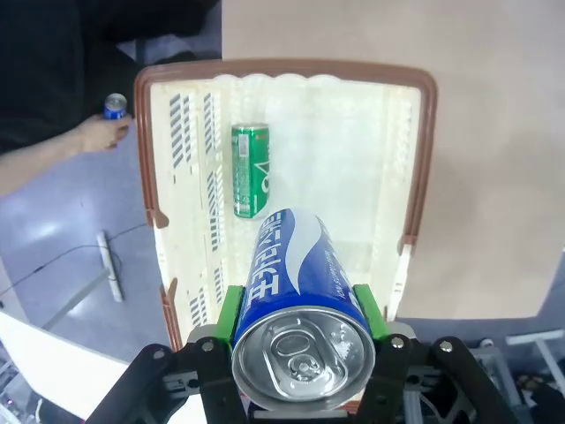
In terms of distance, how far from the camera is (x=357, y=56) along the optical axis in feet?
1.255

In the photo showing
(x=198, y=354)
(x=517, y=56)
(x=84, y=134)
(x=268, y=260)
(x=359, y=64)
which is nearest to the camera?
(x=198, y=354)

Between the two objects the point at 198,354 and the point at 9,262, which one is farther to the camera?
the point at 9,262

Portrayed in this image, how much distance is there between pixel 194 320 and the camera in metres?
0.408

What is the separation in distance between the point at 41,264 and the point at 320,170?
2423mm

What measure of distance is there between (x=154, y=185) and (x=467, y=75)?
16.35 inches

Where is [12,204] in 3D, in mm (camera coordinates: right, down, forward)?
(-2006, -97, 1785)

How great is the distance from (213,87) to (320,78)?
217mm

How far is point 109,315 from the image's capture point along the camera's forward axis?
192.7 cm

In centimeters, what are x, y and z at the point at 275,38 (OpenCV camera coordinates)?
(-0.8, -24.5, 39.3)

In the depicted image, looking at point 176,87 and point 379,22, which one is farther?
point 379,22

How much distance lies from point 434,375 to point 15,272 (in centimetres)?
313.3

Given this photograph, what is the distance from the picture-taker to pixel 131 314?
187.1cm

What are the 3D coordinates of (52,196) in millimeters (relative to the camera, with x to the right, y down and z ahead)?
(-1439, -132, 1651)

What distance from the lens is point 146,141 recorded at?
26.8cm

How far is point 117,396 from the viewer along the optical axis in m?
0.075

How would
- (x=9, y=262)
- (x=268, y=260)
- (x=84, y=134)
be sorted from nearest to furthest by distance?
(x=268, y=260) < (x=84, y=134) < (x=9, y=262)

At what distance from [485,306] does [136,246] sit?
5.449 feet

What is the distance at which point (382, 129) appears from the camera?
410 mm

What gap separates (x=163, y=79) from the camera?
9.59 inches

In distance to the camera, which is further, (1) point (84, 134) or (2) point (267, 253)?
(1) point (84, 134)

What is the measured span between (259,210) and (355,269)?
17.9 cm

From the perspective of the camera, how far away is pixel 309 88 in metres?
0.410
